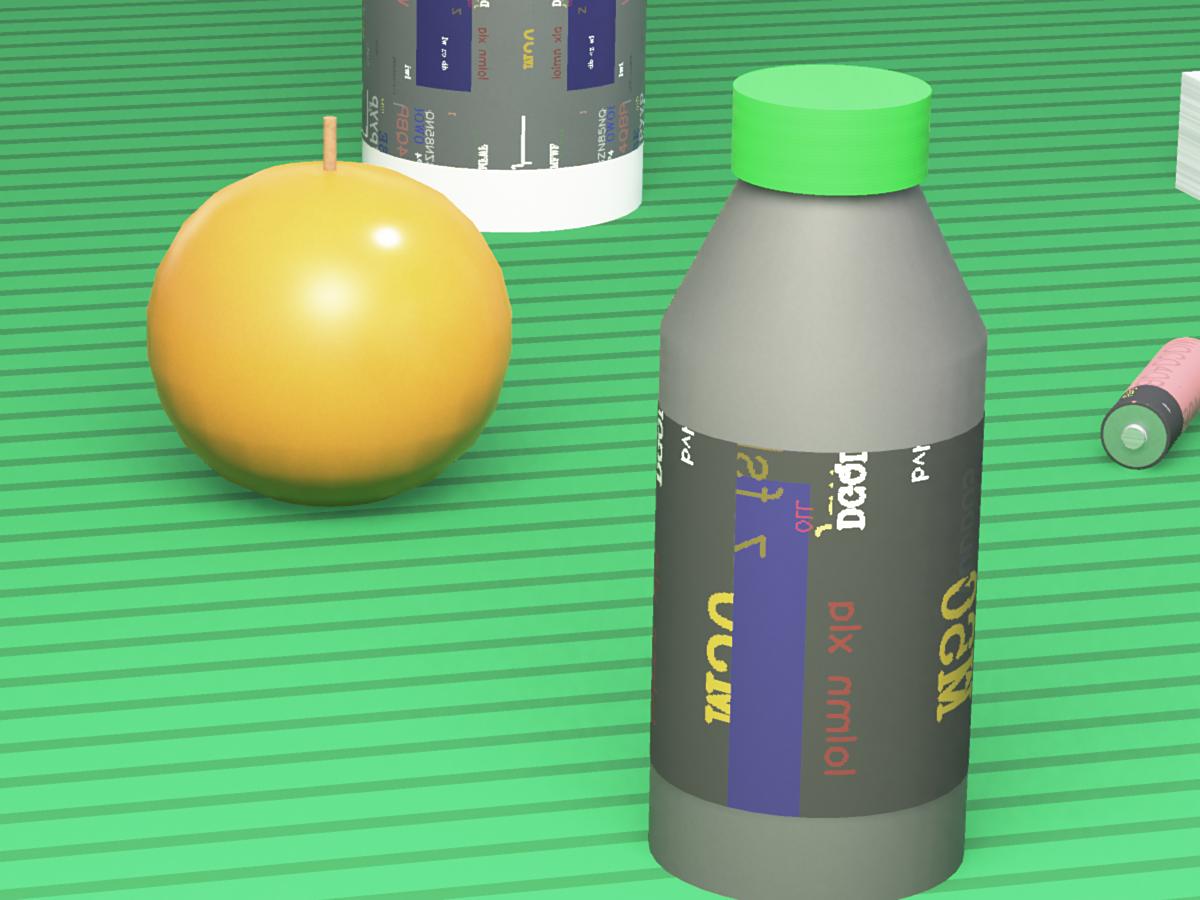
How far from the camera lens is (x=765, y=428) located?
70.5cm

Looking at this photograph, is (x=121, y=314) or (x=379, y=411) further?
(x=121, y=314)

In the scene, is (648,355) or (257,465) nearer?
(257,465)

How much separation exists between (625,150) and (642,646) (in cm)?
30.2

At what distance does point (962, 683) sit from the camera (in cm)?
73.1

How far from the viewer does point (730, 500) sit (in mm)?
711

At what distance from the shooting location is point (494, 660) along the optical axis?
830 mm

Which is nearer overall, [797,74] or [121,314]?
[797,74]

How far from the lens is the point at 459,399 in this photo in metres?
0.889

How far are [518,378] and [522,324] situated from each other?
0.136ft

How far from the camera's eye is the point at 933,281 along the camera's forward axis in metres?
0.710

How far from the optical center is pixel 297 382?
0.876m

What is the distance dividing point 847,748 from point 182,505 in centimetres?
22.7

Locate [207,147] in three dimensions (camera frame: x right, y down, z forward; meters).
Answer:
(-0.099, -0.076, 1.184)

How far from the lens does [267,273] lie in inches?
34.53

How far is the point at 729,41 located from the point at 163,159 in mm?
206

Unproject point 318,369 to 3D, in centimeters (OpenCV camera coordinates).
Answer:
(-5.2, -1.5, 87.5)
